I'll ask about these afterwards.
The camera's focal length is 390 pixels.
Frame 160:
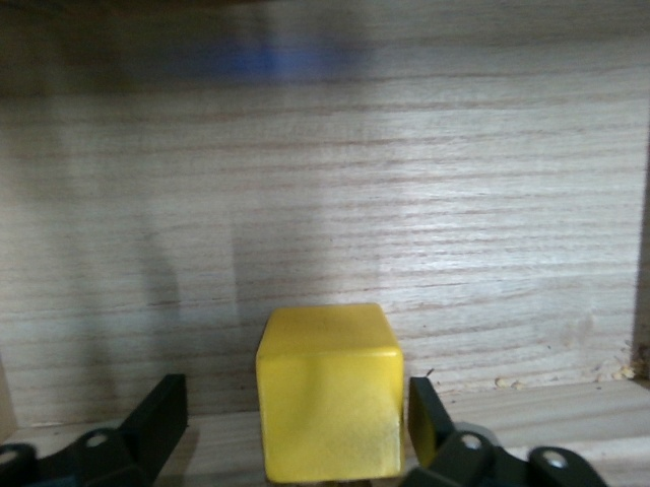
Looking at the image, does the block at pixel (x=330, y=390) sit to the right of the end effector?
yes

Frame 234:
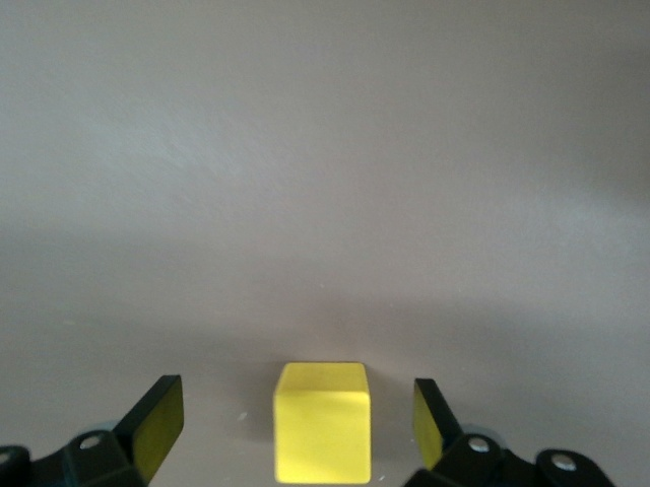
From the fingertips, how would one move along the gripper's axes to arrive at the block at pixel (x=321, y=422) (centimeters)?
right 0.8 cm, then down 3.9 cm, then forward 3.9 cm

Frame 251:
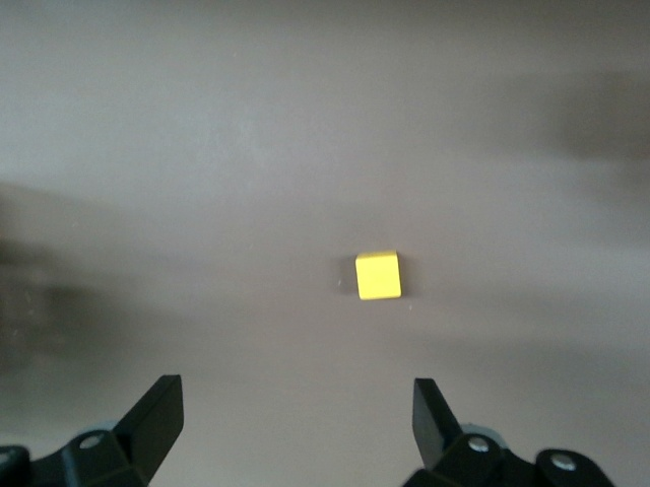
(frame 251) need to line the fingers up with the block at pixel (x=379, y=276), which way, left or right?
right

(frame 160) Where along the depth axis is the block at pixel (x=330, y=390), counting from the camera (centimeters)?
13.4 cm

